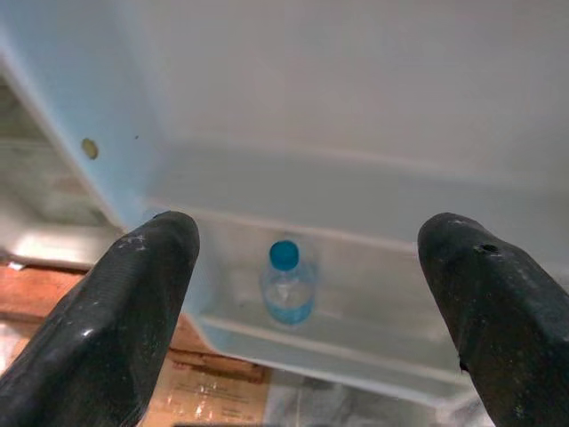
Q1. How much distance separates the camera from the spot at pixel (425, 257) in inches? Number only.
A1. 3.9

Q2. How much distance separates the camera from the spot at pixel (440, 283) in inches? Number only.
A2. 3.5

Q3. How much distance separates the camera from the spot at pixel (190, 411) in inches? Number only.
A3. 29.4

